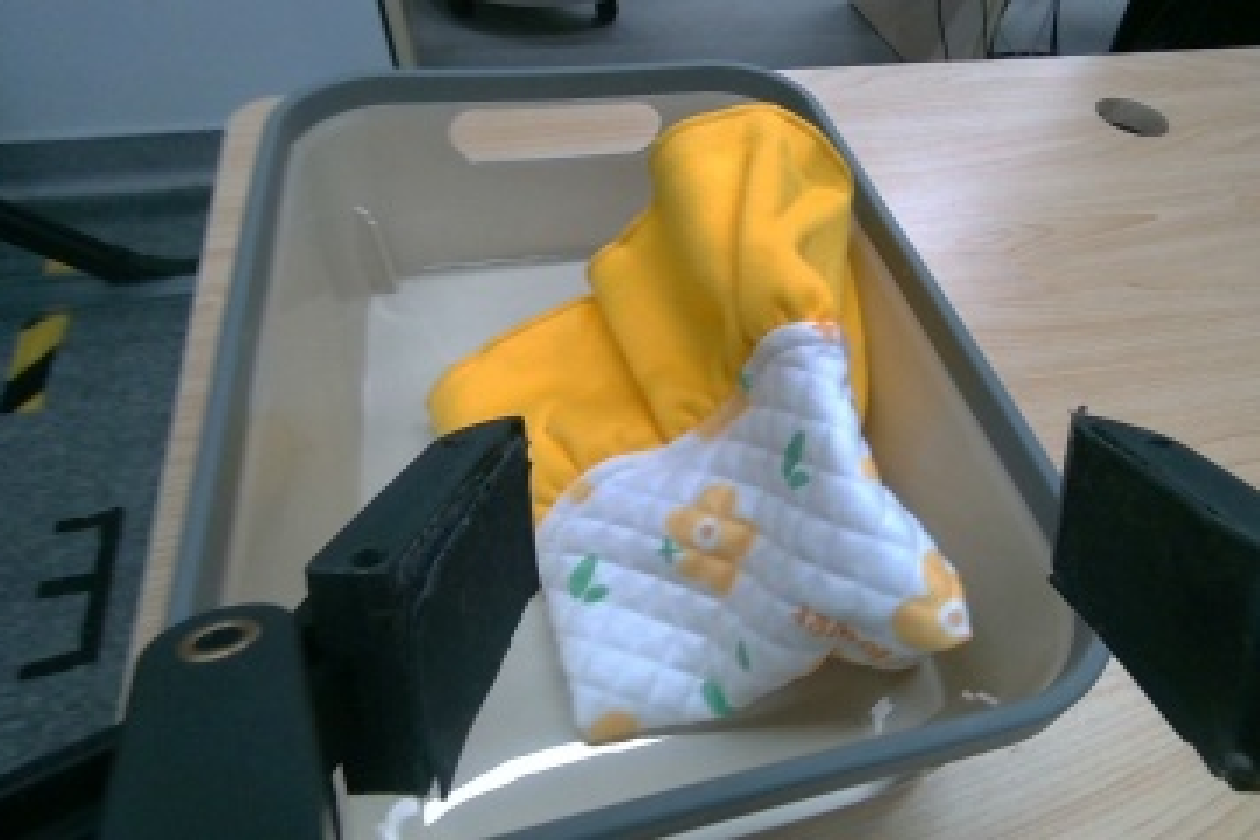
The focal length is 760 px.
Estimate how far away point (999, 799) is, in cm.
22.3
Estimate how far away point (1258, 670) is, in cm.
6.8
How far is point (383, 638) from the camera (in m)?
0.065
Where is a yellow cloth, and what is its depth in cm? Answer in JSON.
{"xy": [726, 267], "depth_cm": 21.2}
